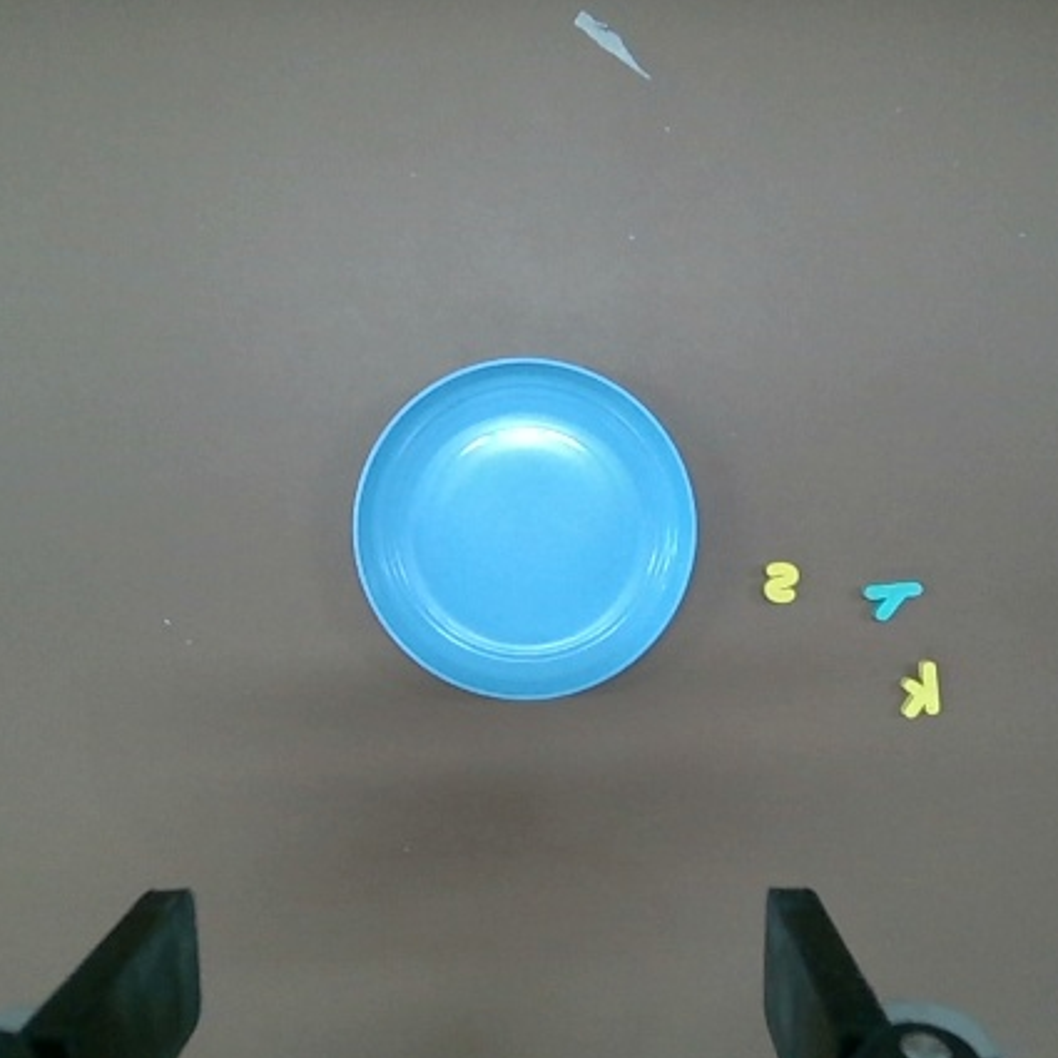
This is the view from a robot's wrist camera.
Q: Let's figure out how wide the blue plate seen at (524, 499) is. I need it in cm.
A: 19.6 cm
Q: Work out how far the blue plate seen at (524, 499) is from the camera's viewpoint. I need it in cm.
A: 57.2 cm
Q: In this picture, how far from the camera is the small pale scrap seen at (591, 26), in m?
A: 0.556 m
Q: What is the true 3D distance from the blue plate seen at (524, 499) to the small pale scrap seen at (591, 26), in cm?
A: 27.7 cm
